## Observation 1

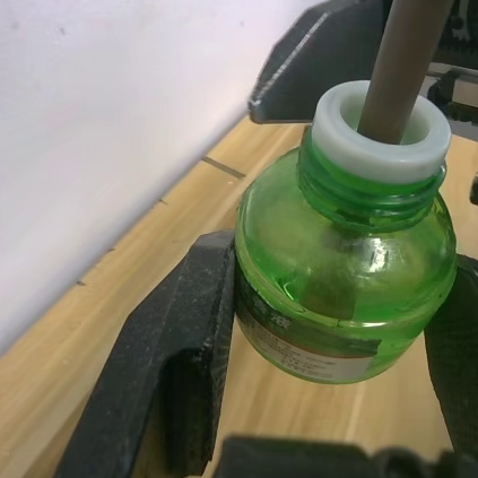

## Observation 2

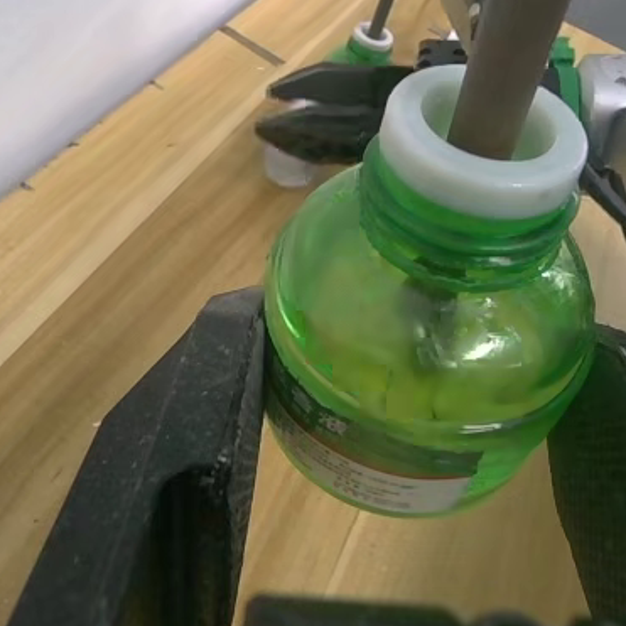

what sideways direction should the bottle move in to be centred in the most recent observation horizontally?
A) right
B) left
B
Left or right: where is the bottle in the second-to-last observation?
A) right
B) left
A
